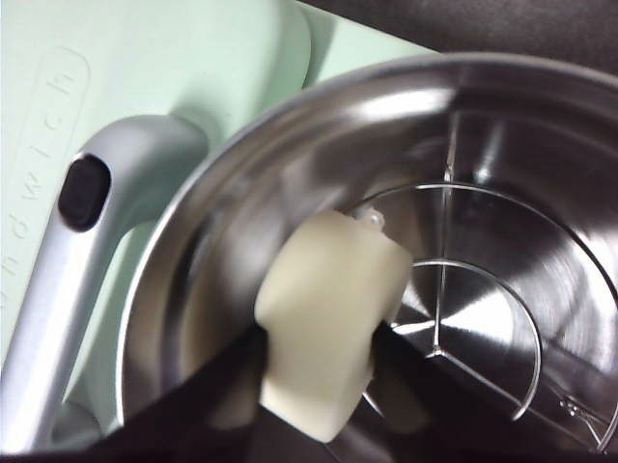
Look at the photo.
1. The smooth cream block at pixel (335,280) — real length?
5.3 cm.
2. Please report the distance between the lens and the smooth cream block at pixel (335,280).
10.8 cm.
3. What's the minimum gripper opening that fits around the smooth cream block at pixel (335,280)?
3.0 cm.
